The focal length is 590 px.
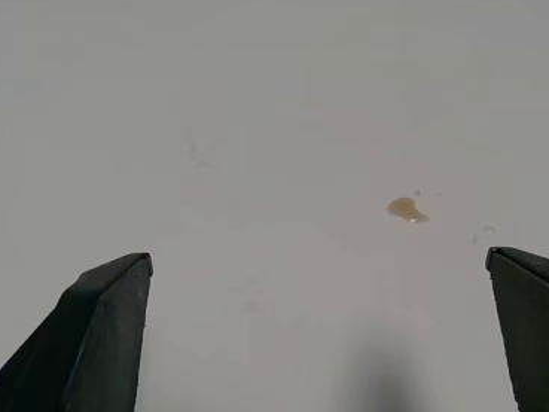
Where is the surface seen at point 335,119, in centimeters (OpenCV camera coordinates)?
(2.6, -3.7, 25.8)

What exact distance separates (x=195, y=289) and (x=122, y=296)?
0.255 ft

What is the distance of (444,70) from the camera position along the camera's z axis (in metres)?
0.295

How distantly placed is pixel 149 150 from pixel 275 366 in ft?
0.343

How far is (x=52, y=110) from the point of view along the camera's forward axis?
241 mm

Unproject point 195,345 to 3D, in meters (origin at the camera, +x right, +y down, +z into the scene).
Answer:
(-0.023, 0.041, 0.170)

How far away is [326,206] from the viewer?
21.8cm

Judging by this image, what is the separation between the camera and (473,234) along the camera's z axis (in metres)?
0.214

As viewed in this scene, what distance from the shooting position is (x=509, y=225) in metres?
0.219

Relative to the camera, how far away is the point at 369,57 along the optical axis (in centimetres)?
29.7

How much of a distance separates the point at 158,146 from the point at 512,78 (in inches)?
7.07

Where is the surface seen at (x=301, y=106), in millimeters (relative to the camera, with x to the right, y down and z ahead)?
(12, -44, 263)

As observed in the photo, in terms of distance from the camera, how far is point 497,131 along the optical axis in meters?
0.262

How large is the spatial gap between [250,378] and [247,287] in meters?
0.033

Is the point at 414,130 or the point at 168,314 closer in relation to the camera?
the point at 168,314

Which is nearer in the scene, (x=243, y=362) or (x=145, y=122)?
(x=243, y=362)

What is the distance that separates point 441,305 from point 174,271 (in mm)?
87

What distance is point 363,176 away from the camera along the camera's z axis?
0.232m

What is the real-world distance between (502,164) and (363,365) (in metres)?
0.120

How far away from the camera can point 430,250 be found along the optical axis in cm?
20.6
